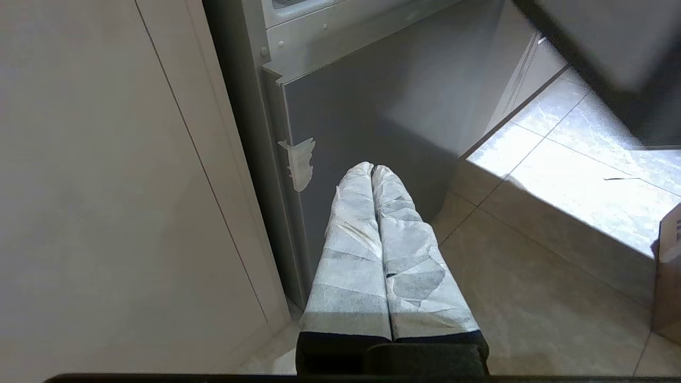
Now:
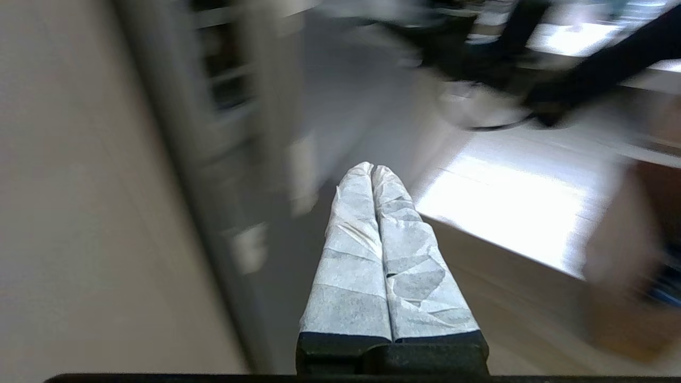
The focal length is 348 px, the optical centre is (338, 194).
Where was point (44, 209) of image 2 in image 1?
[93, 57]
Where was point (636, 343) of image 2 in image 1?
out of view
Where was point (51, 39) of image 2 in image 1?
out of view
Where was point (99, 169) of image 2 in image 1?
[152, 23]
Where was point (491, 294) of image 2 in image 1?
[554, 260]
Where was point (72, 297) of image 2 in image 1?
[122, 165]
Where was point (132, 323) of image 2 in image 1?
[181, 208]
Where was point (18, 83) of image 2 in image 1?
out of view
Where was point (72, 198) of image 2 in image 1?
[122, 51]
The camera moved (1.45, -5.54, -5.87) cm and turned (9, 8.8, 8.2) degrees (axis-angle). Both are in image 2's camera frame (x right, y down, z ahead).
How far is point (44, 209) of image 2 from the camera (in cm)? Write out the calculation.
In image 1: (93, 57)
Lens distortion: small
Corrected for the turn = (93, 57) rotated by (-9, -8.8, -8.2) degrees = (1, 146)
Shift in y = 146 − 209 = -63 px
Pixels from centre = 146 − 194 = -48 px
Depth = (focal length × move down − pixels from centre × move ahead) / shift = (348 × (-5.54) − (-48) × (-5.87)) / (-63) = (-1927.92 − 281.76) / (-63) = -2209.68 / (-63) = 35.1 cm
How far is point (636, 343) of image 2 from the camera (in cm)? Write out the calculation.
In image 1: out of view, so can't triangulate
Estimated depth ≈ 101.1 cm
